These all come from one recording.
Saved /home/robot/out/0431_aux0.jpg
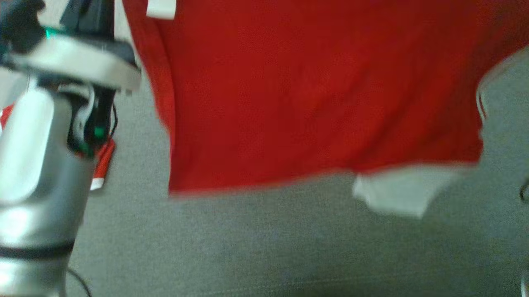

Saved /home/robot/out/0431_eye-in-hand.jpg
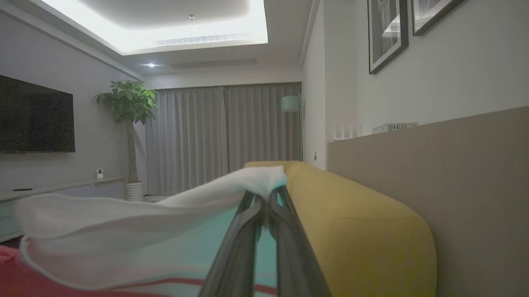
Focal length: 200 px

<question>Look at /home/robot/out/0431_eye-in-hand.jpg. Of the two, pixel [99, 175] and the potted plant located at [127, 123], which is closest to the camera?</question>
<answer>pixel [99, 175]</answer>
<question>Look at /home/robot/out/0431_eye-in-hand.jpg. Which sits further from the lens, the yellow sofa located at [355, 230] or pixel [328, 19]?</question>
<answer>pixel [328, 19]</answer>
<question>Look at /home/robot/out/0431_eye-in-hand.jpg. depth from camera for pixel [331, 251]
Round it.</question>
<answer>0.5 m</answer>
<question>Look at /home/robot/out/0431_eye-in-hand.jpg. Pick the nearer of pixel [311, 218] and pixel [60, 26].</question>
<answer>pixel [311, 218]</answer>
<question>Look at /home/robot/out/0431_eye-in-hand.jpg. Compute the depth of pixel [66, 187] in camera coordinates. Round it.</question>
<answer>2.1 m</answer>
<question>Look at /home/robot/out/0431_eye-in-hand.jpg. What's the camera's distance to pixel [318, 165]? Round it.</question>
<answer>2.2 m</answer>
